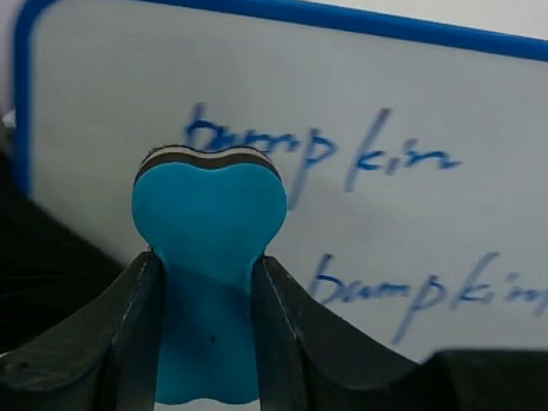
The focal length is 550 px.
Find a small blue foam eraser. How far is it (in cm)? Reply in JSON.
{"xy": [209, 206], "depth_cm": 13.2}
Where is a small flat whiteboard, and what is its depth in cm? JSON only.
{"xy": [544, 137], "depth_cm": 18.6}
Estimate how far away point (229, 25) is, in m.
0.157
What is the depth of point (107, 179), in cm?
17.8
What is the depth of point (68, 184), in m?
0.178
